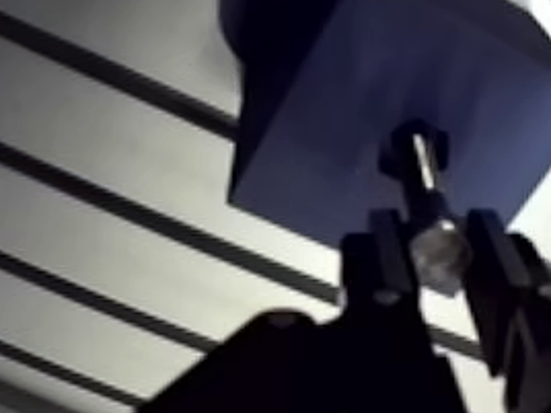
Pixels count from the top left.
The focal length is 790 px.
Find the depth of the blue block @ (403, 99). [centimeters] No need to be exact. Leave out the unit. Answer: 19
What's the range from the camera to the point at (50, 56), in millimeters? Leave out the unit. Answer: 270
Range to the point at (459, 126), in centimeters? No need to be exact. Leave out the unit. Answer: 20
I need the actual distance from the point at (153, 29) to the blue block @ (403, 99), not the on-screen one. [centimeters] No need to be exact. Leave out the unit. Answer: 10
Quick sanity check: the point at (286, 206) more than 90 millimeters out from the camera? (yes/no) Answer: Yes.
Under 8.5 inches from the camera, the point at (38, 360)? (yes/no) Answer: No.
